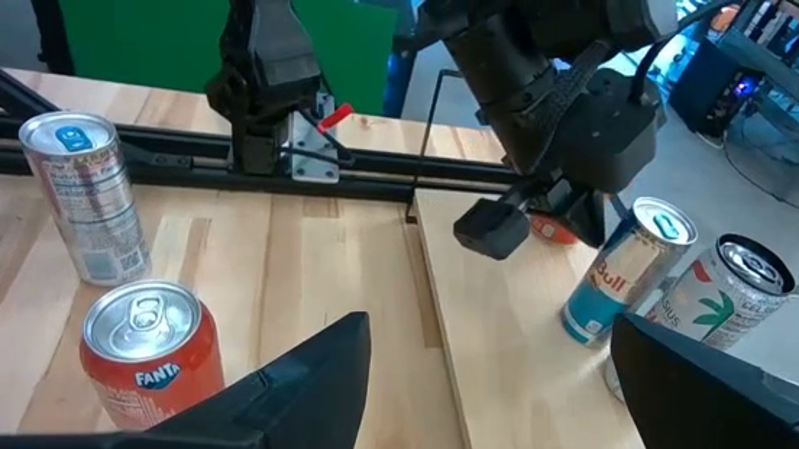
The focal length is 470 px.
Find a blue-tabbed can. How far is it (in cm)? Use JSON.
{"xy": [650, 241], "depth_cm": 35.2}
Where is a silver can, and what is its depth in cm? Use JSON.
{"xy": [71, 144], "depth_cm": 30.9}
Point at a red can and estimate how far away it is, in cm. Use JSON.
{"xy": [148, 346], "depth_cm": 24.2}
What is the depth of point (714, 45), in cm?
298.6
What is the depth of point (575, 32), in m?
0.25
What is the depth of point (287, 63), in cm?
42.3
